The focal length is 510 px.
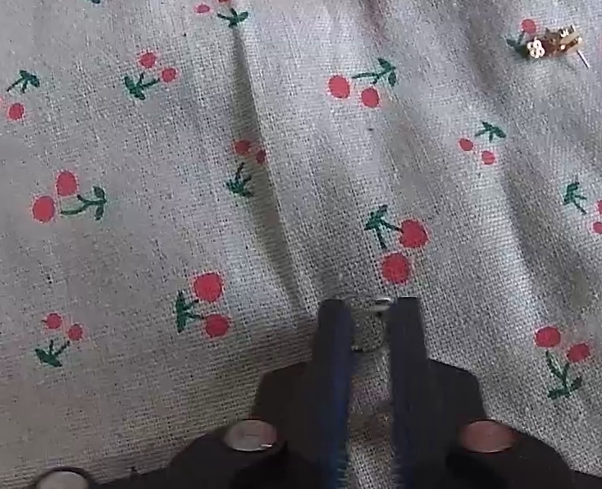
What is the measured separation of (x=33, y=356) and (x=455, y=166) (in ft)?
0.355

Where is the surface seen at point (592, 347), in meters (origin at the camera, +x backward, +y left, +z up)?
(-0.125, -0.065, -0.025)

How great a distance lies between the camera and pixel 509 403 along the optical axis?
0.124 meters

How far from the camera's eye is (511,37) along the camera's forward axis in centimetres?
14.6

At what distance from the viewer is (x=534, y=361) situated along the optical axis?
0.126 m

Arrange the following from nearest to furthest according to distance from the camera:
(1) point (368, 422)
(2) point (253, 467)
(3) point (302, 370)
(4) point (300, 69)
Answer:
(2) point (253, 467), (3) point (302, 370), (1) point (368, 422), (4) point (300, 69)

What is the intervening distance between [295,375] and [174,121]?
0.069 meters

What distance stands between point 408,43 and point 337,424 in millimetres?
100

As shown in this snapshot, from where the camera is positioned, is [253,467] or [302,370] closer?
[253,467]

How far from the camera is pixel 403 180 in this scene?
0.447 feet

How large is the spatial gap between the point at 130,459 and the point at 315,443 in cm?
5.9

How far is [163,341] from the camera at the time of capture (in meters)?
0.129

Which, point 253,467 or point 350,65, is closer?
point 253,467

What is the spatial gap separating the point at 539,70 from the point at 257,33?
74 millimetres

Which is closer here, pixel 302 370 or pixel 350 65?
pixel 302 370

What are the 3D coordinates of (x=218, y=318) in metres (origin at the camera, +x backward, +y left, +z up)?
(-0.129, 0.018, -0.016)

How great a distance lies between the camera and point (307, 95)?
14.1 centimetres

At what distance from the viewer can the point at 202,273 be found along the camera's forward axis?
0.131 m

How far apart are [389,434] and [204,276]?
0.051 m

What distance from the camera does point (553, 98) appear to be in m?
0.142

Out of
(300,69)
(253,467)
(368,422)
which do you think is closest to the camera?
(253,467)

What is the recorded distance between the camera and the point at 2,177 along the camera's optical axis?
13.5cm

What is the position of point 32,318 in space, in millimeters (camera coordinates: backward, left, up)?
(-131, 62, -19)
